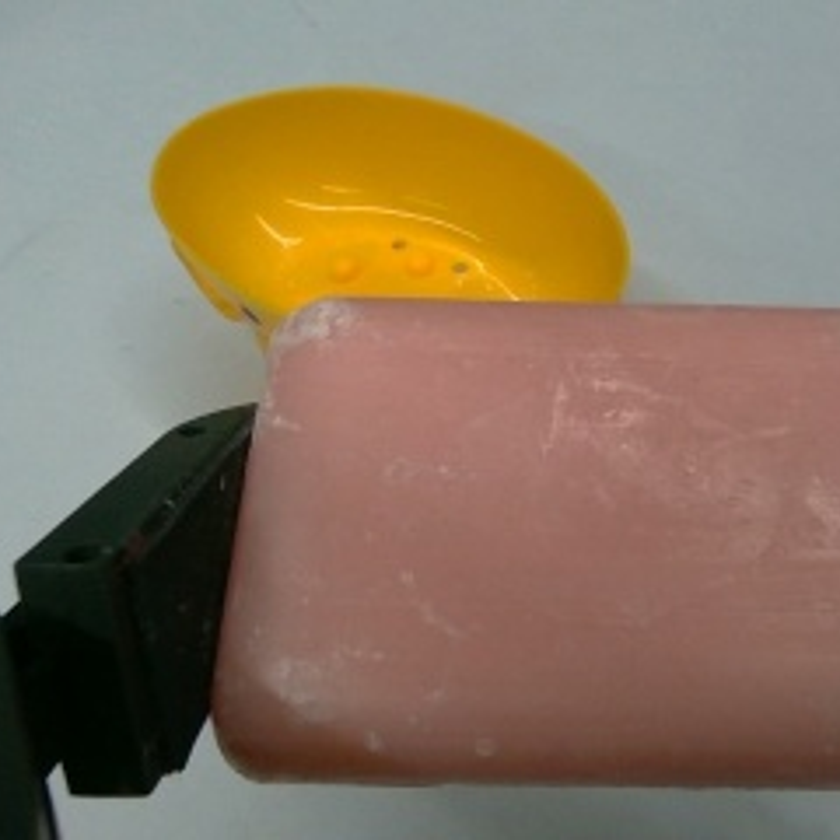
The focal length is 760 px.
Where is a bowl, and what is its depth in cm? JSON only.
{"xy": [386, 211], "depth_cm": 21.6}
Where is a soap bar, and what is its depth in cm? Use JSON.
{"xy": [600, 540], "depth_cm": 7.4}
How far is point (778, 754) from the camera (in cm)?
6.8
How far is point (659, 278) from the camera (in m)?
0.235
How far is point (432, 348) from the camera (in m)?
0.083
